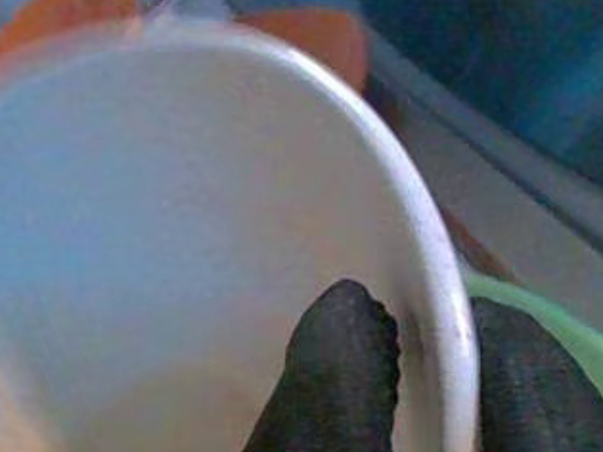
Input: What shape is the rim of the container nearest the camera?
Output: The visible part of the rim is smoothly curved, as on a round container.
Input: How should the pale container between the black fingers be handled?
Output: Keep a steady, gentle pinch on its wall and hold it level while moving it.
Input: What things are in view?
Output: pale round container, black gripper fingers, orange object, green curved edge
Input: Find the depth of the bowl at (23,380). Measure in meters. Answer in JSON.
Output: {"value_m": 0.167}
